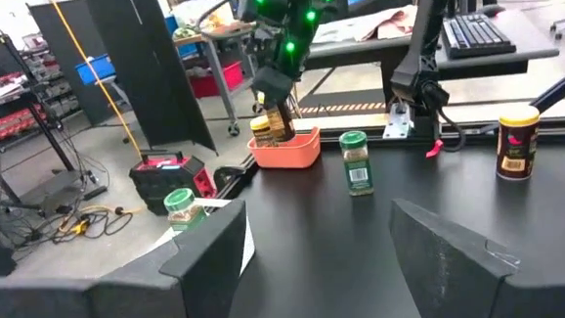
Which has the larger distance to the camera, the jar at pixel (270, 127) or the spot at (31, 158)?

My answer is the spot at (31, 158).

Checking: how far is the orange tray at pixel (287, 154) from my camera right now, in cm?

Somewhere near 67.0 centimeters.

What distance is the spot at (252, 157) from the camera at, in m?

I'd say 0.751 meters.

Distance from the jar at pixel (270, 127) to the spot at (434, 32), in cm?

I'd say 35.4 centimeters.

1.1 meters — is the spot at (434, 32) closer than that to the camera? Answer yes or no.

Yes.

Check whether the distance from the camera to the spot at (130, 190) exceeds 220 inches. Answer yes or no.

No.

